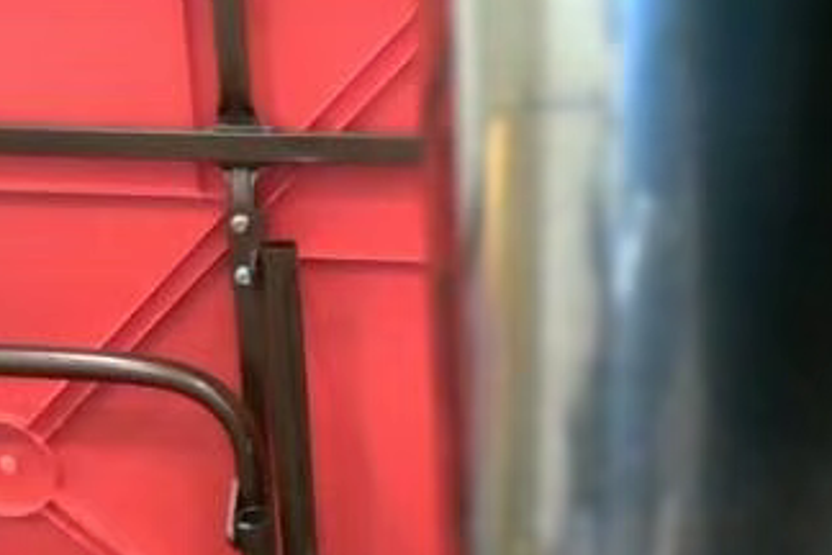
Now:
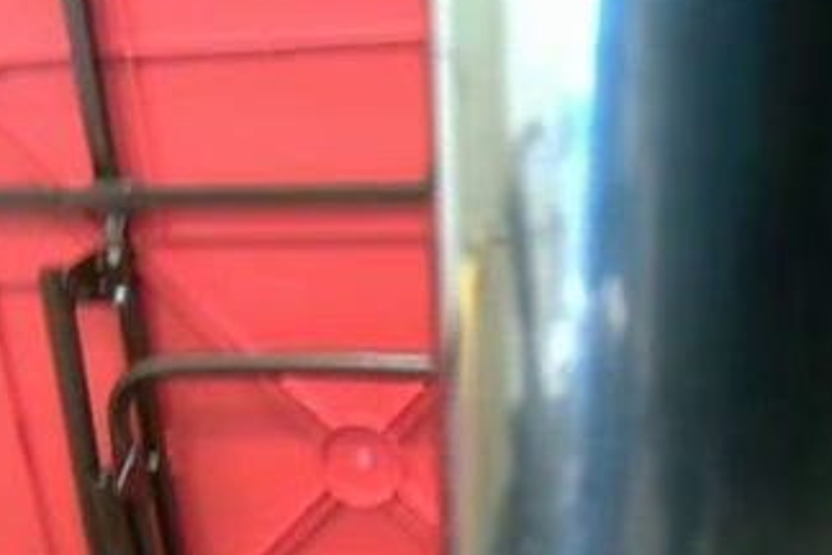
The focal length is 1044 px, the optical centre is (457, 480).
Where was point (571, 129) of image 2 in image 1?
moved
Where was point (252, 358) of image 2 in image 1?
out of view
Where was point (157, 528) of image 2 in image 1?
out of view
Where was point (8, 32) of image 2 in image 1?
out of view
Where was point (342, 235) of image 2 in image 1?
out of view
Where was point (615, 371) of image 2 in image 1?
moved
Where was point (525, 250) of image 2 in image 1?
moved
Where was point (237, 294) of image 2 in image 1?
out of view
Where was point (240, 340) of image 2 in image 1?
out of view
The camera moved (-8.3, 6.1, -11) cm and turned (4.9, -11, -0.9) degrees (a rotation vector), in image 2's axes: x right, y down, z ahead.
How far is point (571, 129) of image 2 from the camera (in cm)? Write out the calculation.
Same point in image 1: it moved, so can't triangulate
Depth by eye ≈ 6.3 cm
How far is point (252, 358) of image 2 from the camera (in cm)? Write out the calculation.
Same point in image 1: out of view, so can't triangulate
Depth by eye ≈ 75.3 cm
